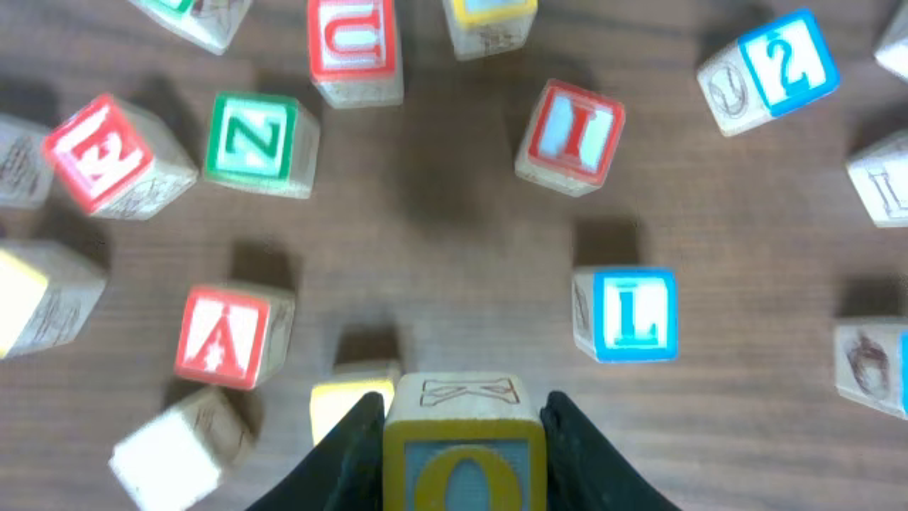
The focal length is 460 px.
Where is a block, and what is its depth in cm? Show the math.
Pixel: (464, 433)
Edge pixels: (383, 441), (545, 441)
Size in the image = 545 - 383 = 162 px
Physical size ≈ 2.8 cm
Distance from the camera = focal length · physical size / size in the image = 460 · 2.8 / 162 = 8.0 cm
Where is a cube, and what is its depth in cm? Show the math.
Pixel: (565, 155)
Edge pixels: (553, 189), (589, 92)
Size in the image = √((589 - 553)² + (189 - 92)²) = 103 px
Physical size ≈ 3.8 cm
Distance from the camera = focal length · physical size / size in the image = 460 · 3.8 / 103 = 17.0 cm
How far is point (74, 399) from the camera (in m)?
0.191
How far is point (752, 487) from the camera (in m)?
0.199
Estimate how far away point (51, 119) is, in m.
0.190
